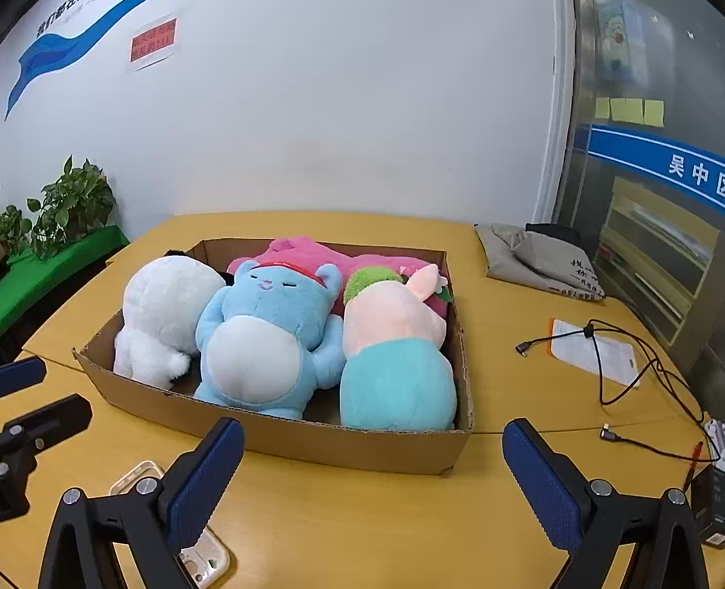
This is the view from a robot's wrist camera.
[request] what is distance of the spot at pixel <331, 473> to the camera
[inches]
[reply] I'd say 10.2 in.
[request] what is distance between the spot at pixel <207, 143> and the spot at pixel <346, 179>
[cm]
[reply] About 49.6 cm apart.
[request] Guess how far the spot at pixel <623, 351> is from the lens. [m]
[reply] The depth is 0.406 m.
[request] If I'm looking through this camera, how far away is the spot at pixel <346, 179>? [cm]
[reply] About 92.8 cm.
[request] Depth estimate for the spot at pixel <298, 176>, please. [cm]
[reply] Maybe 93.0 cm.
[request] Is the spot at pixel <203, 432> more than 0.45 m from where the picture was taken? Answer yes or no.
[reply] no
